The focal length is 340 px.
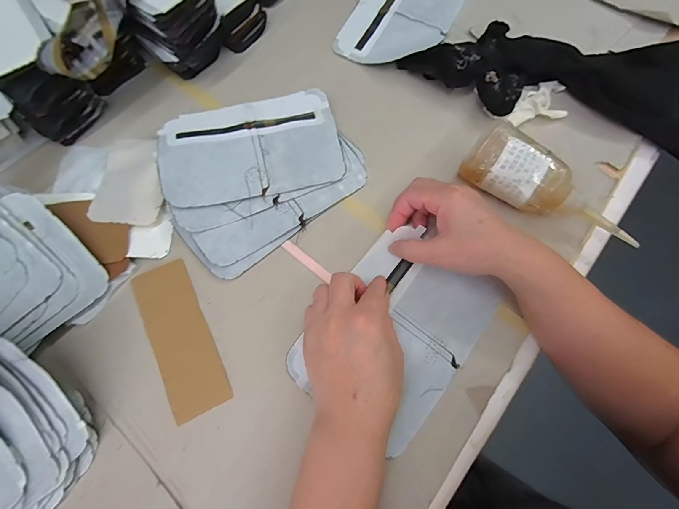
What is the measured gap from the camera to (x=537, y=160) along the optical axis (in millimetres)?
320

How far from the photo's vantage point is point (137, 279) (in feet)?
1.095

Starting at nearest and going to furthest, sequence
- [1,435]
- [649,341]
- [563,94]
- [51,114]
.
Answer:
[1,435] → [649,341] → [51,114] → [563,94]

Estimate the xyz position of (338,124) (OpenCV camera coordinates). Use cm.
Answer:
(-0.2, -15.5, 40.2)

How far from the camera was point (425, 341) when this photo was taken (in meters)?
0.315

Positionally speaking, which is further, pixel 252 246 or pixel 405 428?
pixel 252 246

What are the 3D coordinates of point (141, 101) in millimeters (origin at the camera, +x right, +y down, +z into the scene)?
(-239, -185, 408)

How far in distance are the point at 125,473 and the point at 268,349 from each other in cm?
14.7

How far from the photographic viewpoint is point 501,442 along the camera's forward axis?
2.365 feet

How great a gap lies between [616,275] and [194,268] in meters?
1.515

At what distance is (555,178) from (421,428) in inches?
10.31

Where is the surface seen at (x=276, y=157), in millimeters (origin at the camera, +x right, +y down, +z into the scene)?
(-69, -108, 374)

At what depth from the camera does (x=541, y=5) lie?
47.8 cm

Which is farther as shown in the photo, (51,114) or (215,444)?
(51,114)

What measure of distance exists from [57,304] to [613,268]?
1.622m

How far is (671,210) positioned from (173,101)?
5.564 feet

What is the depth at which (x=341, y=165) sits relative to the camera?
378mm

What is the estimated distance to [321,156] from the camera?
378 mm

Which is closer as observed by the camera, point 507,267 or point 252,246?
point 507,267

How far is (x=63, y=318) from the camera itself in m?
0.309

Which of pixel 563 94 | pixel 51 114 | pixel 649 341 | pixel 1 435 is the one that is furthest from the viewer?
pixel 563 94

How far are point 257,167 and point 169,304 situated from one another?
0.546 feet

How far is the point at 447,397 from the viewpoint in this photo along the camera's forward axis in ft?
0.976
